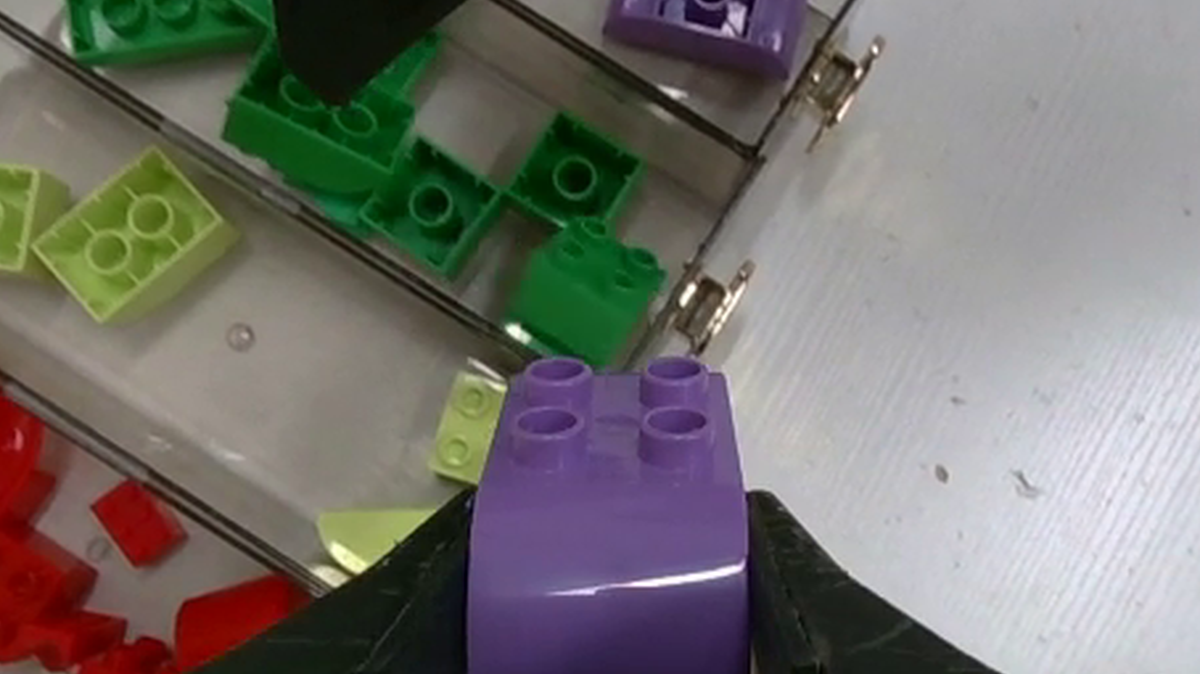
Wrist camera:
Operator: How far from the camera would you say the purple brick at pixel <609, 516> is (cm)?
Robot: Estimated at 12 cm.
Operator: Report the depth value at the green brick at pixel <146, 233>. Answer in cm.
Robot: Estimated at 31 cm.
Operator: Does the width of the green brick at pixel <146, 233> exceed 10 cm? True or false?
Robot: false
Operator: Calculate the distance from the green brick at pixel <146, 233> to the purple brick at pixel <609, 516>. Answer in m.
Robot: Somewhere around 0.25 m.
